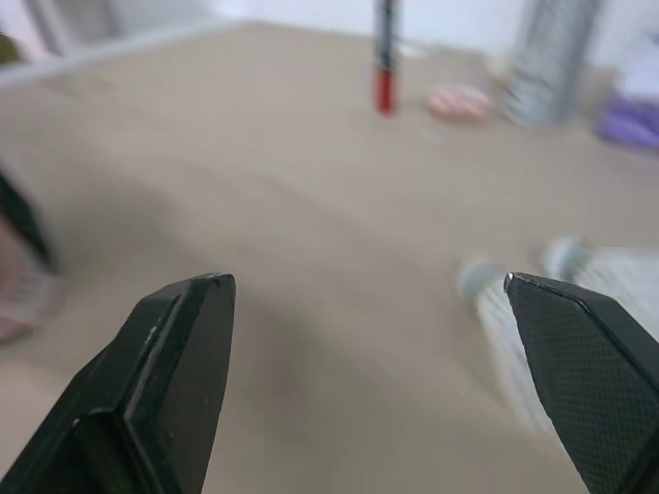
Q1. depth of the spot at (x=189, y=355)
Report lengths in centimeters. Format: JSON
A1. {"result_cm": 6.7}

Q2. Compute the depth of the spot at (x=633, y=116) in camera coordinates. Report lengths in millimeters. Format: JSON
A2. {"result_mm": 332}

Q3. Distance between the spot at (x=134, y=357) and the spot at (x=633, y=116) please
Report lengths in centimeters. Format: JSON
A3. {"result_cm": 41.3}

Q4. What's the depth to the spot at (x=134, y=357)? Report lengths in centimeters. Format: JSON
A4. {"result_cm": 6.0}

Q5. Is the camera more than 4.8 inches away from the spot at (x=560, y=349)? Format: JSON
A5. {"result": false}

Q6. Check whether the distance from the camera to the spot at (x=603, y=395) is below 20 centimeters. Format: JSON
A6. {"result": true}

